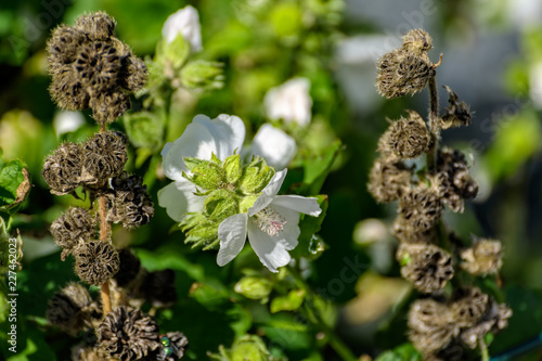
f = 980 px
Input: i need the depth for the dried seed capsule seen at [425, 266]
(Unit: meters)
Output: 0.330 meters from the camera.
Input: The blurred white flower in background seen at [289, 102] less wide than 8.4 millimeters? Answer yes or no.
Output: no
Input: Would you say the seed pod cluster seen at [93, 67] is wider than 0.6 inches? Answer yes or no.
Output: yes
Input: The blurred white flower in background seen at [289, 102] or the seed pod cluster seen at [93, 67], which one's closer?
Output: The seed pod cluster.
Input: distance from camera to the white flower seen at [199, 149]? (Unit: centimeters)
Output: Somewhere near 33.3 centimeters.
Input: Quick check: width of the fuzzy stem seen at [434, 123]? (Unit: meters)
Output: Probably around 0.003 meters.
